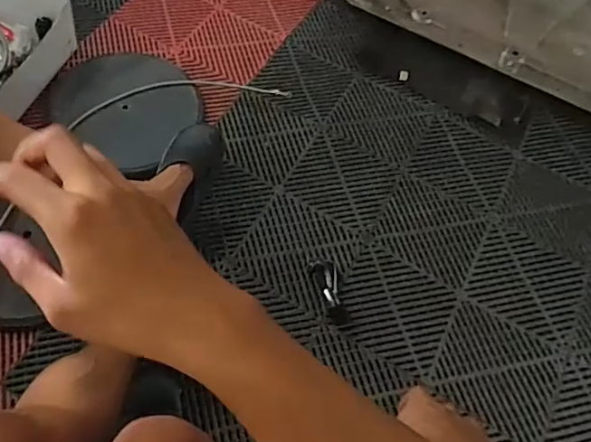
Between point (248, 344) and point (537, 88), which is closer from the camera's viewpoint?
point (248, 344)

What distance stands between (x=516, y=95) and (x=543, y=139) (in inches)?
4.59

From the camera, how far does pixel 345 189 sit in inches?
43.63

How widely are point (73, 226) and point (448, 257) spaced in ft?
3.041

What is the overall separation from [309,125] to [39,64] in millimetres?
584

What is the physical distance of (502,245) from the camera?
110.3 centimetres

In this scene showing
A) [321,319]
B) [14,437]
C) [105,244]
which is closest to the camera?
[105,244]

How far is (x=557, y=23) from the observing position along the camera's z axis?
1372 mm

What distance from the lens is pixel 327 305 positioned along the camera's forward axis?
3.192ft

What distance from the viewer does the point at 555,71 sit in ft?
4.241

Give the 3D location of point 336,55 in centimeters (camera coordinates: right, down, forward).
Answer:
(8.9, -39.6, 126.8)

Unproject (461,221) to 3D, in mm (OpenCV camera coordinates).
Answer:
(315, -3, 1120)

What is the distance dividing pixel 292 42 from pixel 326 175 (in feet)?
1.233

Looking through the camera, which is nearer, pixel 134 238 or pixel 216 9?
pixel 134 238

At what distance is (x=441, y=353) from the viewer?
3.279ft

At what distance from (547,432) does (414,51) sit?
832mm

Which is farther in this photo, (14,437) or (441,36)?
(441,36)

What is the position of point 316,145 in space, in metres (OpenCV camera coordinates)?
(0.037, -0.163, 1.137)

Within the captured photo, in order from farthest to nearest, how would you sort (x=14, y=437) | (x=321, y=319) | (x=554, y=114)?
(x=554, y=114)
(x=321, y=319)
(x=14, y=437)

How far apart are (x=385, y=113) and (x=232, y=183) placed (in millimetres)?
396

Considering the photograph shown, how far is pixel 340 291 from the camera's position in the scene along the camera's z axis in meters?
0.998

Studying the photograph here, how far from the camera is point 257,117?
3.776ft

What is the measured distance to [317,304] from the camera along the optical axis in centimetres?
97.4
